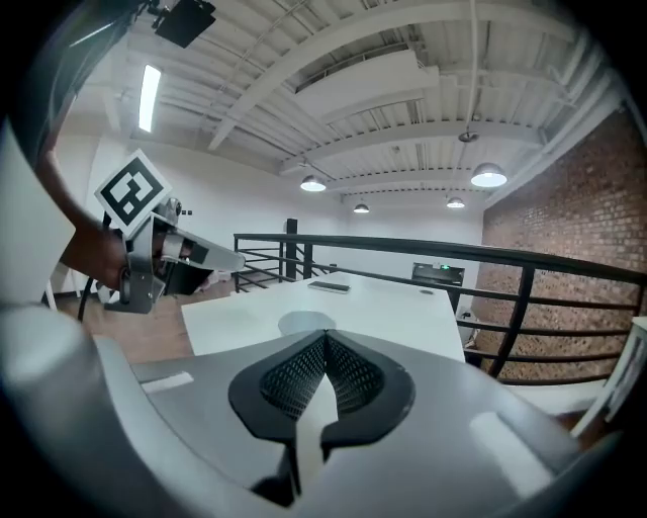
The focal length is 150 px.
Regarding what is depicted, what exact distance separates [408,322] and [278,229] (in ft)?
14.288

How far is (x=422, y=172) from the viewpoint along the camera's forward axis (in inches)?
136.07

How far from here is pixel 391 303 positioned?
0.469 metres

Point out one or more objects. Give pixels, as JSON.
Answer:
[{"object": "pale disc", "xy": [305, 323]}]

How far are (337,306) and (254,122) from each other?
3.458 meters

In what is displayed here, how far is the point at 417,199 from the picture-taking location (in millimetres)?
4921

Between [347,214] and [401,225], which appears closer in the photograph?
[401,225]

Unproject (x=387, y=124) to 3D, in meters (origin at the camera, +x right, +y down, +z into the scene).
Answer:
(1.122, -2.307, 2.067)

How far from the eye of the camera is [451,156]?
2460mm

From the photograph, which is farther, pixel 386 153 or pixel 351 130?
pixel 386 153

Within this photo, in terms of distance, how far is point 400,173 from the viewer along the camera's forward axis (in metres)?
3.799

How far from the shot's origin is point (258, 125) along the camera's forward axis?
229.0 centimetres

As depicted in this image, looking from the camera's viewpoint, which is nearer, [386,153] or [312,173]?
[386,153]

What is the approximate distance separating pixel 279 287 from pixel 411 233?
5798 mm

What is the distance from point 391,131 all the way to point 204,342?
332.9cm

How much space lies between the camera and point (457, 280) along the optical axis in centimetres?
460.4

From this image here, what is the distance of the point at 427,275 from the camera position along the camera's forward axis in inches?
207.71

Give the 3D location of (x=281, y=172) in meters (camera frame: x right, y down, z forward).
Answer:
(-1.189, -2.369, 3.911)
